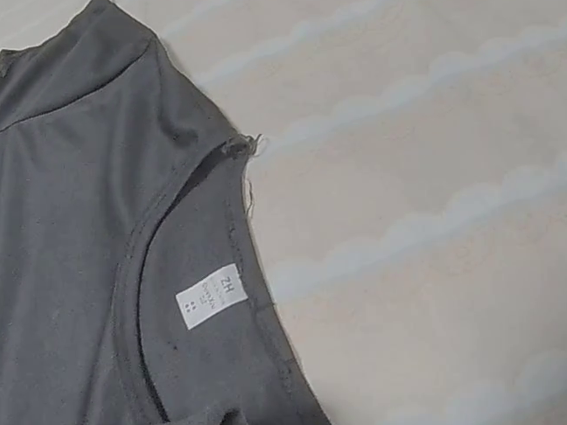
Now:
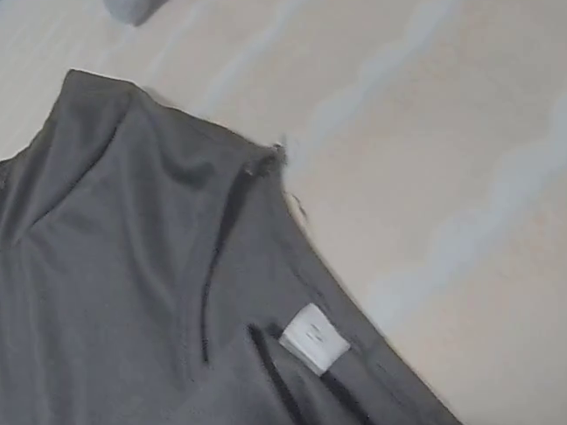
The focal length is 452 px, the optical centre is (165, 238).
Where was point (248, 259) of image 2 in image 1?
[199, 214]
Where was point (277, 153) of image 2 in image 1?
[250, 145]
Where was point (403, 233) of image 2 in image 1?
[314, 238]
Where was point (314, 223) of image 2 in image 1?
[256, 207]
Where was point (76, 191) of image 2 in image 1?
[74, 105]
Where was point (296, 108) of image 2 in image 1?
[277, 116]
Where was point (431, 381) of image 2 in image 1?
[293, 343]
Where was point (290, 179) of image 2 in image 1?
[251, 168]
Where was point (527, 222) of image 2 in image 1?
[398, 265]
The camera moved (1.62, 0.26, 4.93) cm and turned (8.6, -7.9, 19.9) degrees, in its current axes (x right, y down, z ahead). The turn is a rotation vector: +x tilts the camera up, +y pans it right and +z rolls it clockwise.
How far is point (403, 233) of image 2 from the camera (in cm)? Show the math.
Same point in image 1: (314, 238)
Lens distortion: too large to triangulate
Estimated depth ~ 14.3 cm
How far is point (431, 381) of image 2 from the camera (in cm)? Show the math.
Same point in image 1: (293, 343)
Lens distortion: too large to triangulate
Estimated depth ~ 11.9 cm
